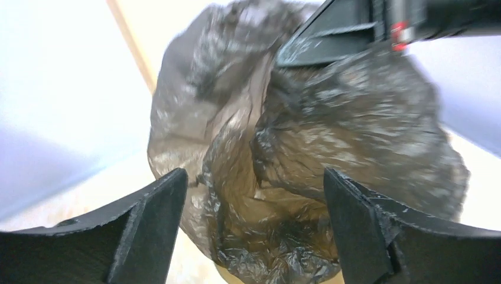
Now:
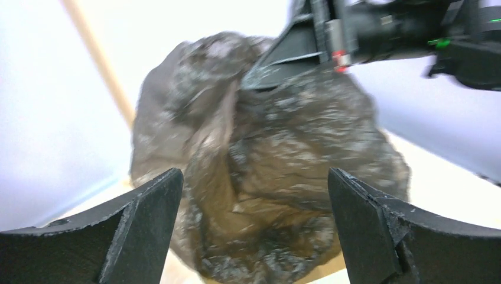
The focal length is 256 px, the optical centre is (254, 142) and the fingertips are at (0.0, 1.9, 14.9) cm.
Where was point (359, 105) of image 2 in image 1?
[421, 98]
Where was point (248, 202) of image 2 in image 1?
[271, 190]
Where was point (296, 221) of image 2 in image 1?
[322, 217]
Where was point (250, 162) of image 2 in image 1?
[277, 153]
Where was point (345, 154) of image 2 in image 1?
[396, 158]
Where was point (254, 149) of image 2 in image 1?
[283, 142]
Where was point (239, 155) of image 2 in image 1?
[266, 143]
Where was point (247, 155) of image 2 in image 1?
[275, 145]
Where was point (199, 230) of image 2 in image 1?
[217, 220]
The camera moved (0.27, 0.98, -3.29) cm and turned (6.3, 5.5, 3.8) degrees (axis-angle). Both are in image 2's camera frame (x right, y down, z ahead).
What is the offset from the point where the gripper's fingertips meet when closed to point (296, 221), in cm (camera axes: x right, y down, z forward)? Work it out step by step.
In image 1: (322, 217)
Lens distortion: small
Without the rotation = (322, 217) rotated by (-6.3, -5.5, -3.8) degrees = (304, 243)
Parallax in y = 243 − 221 = 22 px
Pixels from centre = 243 − 142 = 101 px
Depth = (focal length × move down − pixels from centre × move ahead) ÷ parallax = (256 × 0.98 − 101 × (-3.29)) ÷ 22 = (250.88 − (-332.29)) ÷ 22 = 583.17 ÷ 22 = 26.5 cm
Right of the camera = (x − centre x) × depth ÷ focal length = (296 − 254) × 26.5 ÷ 256 = 4.3 cm
Down from the camera = (y − centre y) × depth ÷ focal length = (221 − 142) × 26.5 ÷ 256 = 8.2 cm
From the fingertips = (right, down, depth) − fingertips = (4.3, 8.2, 26.5) − (0.0, 1.9, 14.9) = (4.3, 6.3, 11.6) cm
Between the fingers? no
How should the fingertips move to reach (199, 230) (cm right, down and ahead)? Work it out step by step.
In image 1: (217, 220)
Lens distortion: small
Without the rotation = (217, 220) rotated by (-6.3, -5.5, -3.8) degrees = (196, 257)
Parallax in y = 257 − 230 = 27 px
Pixels from centre = 257 − 142 = 115 px
Depth = (focal length × move down − pixels from centre × move ahead) ÷ parallax = (256 × 0.98 − 115 × (-3.29)) ÷ 27 = (250.88 − (-378.35)) ÷ 27 = 629.23 ÷ 27 = 23.3 cm
Right of the camera = (x − centre x) × depth ÷ focal length = (199 − 254) × 23.3 ÷ 256 = -5.0 cm
Down from the camera = (y − centre y) × depth ÷ focal length = (230 − 142) × 23.3 ÷ 256 = 8.0 cm
From the fingertips = (right, down, depth) − fingertips = (-5.0, 8.0, 23.3) − (0.0, 1.9, 14.9) = (-5.0, 6.1, 8.4) cm
Between the fingers? no
